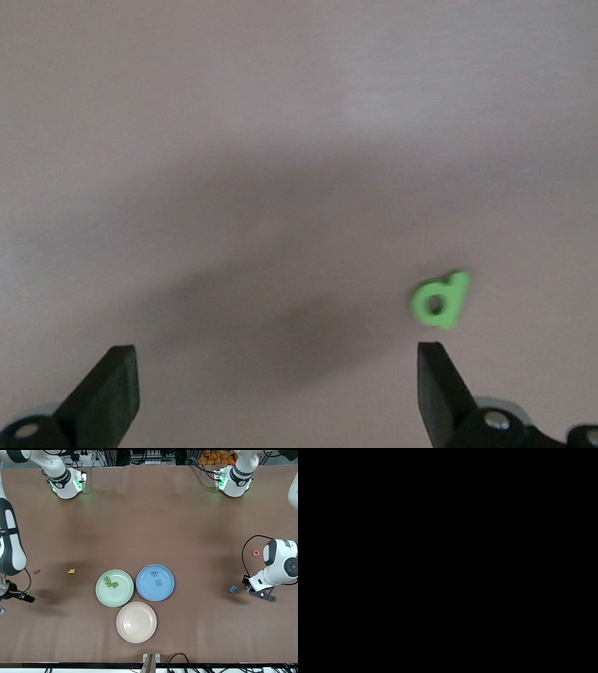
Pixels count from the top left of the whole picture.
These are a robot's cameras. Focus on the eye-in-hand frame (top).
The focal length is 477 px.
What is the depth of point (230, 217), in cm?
26.1
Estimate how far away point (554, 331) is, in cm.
26.0
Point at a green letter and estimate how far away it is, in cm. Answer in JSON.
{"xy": [441, 299], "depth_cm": 25.8}
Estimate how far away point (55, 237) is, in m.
0.265
